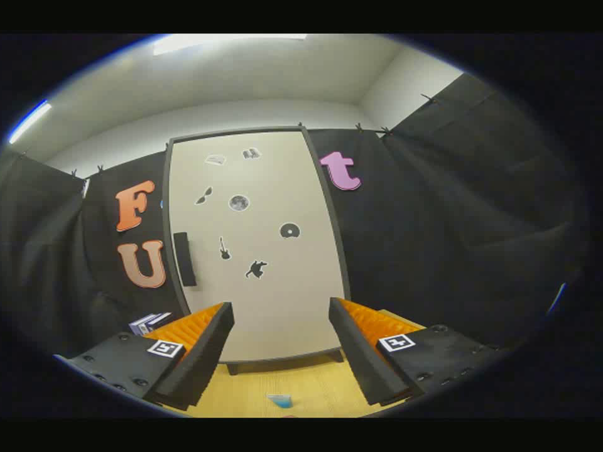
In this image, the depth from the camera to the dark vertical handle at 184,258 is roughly 35.1 cm.
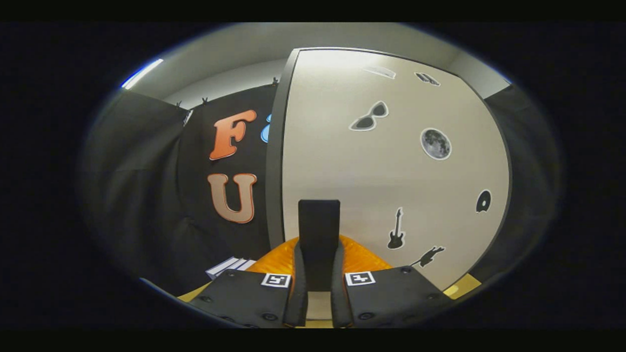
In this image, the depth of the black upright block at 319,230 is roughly 11.3 cm.
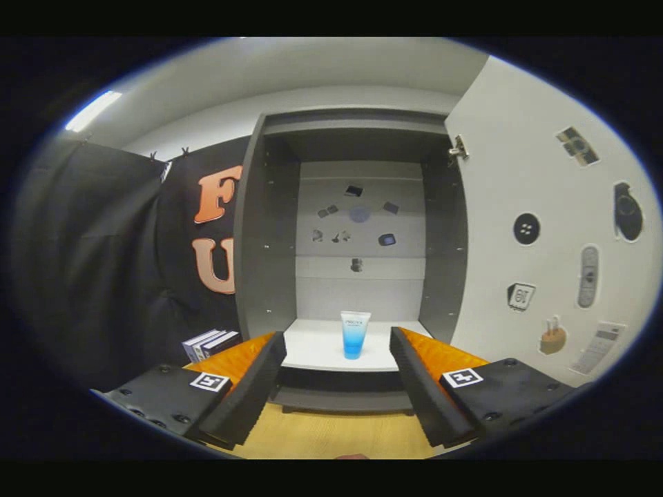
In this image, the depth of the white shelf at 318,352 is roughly 41.4 cm.
